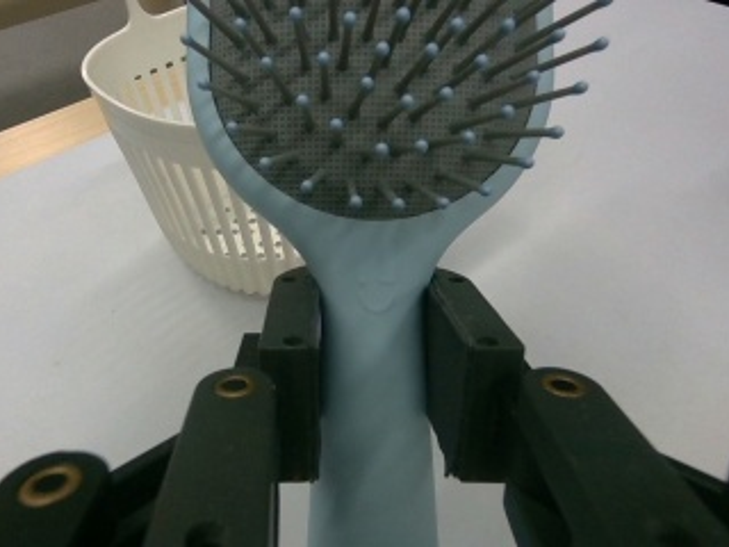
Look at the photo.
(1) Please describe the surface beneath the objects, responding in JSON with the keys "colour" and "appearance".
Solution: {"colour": "pale grey or white", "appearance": "flat and plain"}
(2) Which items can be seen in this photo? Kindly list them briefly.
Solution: Hairbrush, slotted basket, black gripper jaws
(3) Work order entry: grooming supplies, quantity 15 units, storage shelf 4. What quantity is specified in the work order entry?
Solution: The specified quantity is 15 units.
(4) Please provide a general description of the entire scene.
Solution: A black gripper is holding a light blue paddle hairbrush by its handle, with the bristles visible at the top of the view. Behind it, a cream-coloured slotted basket stands on a pale, smooth surface.
(5) Does the camera see the light blue handle at (374, 399) at a greater distance than the point at (725, 185)?
Solution: No
(6) Which one is closer to the lens, the point at (602, 62) or the point at (315, 447), in this image?
Solution: point at (315, 447)
